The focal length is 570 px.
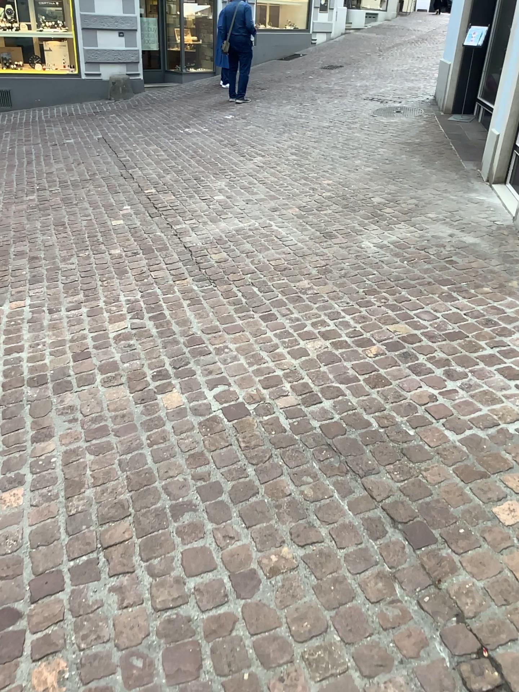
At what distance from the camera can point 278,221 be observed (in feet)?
14.2

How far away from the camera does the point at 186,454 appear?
2.13 m

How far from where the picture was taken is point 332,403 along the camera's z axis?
2340 millimetres

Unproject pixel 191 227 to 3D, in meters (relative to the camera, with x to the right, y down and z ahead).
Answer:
(-0.50, -0.84, 4.36)

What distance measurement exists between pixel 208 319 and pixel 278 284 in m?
0.54

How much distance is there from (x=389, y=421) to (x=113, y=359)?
1.34 meters

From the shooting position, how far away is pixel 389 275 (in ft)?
11.1

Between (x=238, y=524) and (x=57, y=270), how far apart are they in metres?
2.61

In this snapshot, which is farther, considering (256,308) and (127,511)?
(256,308)

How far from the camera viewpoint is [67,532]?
185 centimetres

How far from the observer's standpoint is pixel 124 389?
2.55 m

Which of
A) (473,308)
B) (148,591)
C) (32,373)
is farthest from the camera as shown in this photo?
(473,308)

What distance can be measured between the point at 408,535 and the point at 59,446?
1.34 m

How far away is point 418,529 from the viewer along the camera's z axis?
1.75 m

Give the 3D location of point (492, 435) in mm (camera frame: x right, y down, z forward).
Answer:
(853, 353, 2100)

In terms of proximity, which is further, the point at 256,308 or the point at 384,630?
the point at 256,308

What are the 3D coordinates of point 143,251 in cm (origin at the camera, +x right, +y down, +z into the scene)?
(-80, -61, 400)

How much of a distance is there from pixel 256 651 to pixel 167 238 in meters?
3.20

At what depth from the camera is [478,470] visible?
195 centimetres

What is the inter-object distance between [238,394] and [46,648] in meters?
1.18

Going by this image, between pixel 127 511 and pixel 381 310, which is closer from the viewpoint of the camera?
pixel 127 511

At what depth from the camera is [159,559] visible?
172 centimetres

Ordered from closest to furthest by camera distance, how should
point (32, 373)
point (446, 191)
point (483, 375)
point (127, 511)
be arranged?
point (127, 511) < point (483, 375) < point (32, 373) < point (446, 191)
